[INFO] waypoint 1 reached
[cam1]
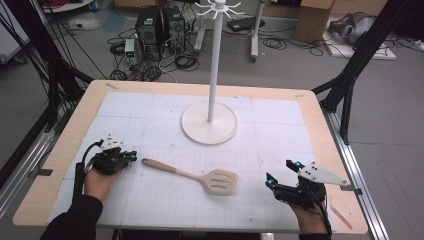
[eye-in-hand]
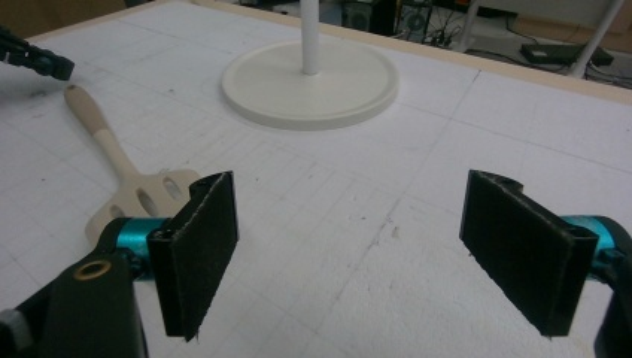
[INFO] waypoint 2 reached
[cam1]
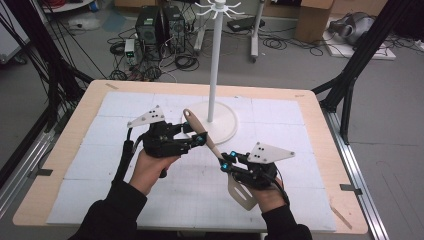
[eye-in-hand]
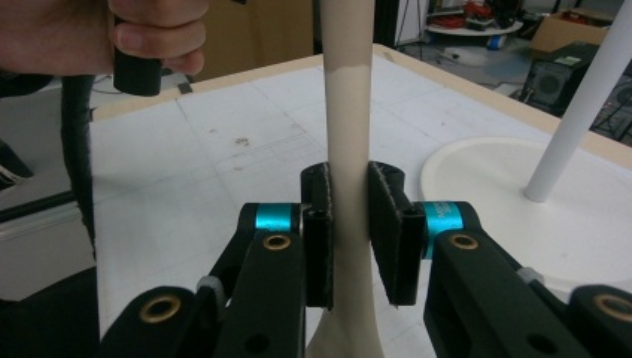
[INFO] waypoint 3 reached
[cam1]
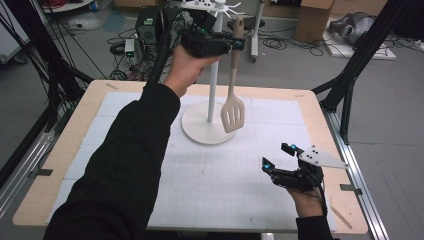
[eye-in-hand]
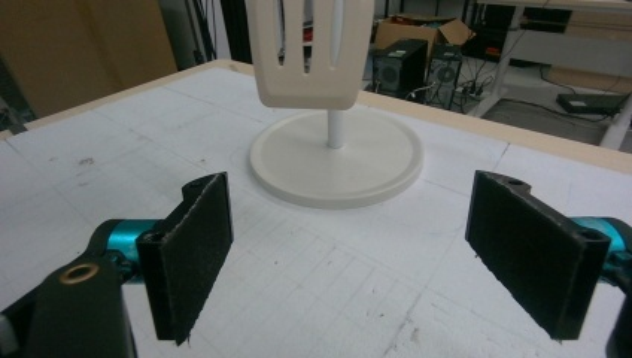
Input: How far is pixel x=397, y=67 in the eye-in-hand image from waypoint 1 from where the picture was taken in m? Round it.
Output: 0.39 m
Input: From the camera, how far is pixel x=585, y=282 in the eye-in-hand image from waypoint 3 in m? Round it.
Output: 0.06 m
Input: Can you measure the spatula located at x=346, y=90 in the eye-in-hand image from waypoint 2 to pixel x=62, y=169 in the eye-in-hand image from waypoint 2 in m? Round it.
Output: 1.84 m
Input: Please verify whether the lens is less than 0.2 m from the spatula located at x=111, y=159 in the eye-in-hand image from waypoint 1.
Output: no
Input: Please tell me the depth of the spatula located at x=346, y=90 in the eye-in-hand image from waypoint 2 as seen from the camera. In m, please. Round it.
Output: 0.09 m
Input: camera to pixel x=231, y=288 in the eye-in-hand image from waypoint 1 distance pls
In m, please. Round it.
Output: 0.20 m
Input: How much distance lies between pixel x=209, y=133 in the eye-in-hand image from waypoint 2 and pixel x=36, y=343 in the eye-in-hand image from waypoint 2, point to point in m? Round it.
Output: 0.28 m
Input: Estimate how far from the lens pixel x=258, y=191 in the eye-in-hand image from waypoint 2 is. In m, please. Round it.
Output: 0.33 m
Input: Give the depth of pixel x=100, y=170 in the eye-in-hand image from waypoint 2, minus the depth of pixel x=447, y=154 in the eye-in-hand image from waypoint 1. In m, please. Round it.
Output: 0.08 m
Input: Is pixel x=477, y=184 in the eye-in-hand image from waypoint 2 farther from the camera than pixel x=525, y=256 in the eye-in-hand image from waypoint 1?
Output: yes
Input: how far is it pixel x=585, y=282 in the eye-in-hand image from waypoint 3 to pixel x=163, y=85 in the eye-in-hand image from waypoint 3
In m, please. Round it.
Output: 0.75 m
